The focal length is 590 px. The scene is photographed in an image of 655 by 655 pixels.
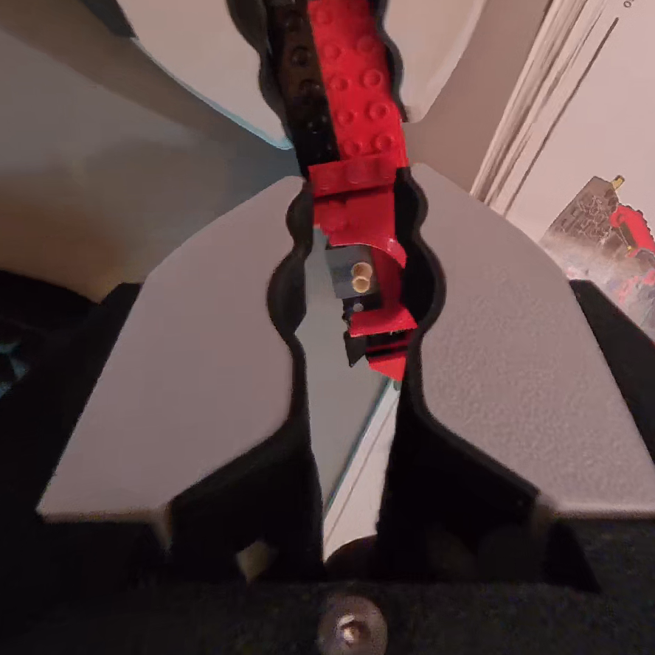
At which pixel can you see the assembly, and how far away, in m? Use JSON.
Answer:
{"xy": [356, 84], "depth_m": 0.138}

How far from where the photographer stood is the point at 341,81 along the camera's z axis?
13.8 cm

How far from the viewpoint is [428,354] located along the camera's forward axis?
8.2 centimetres

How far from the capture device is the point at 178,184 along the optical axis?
21.4 cm

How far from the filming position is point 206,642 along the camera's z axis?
0.182ft

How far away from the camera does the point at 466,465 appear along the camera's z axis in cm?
7.1

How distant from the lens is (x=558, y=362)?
80 millimetres

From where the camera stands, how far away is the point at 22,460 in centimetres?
7.4
